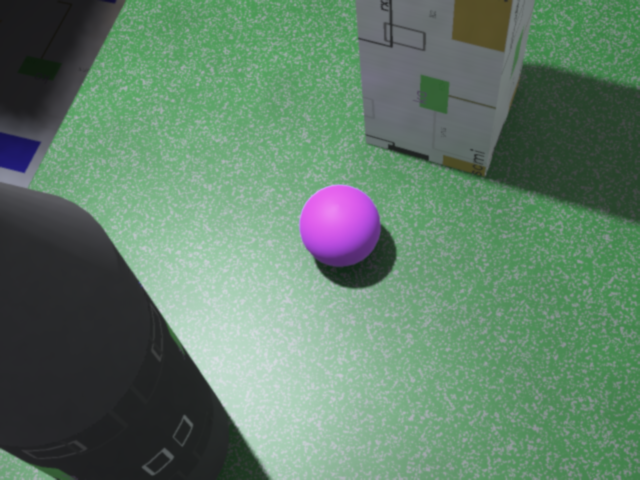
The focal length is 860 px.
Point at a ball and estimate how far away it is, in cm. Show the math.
Location: (339, 225)
Edge pixels: (311, 197), (368, 254)
Apparent size = sqrt((368 - 311)^2 + (254 - 197)^2) = 81 px
Actual size: about 4.2 cm
Depth = focal length * actual size / apparent size = 860 * 4.2 / 81 = 44.6 cm
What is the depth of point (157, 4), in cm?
56.2
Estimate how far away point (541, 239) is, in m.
0.463
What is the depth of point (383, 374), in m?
0.437
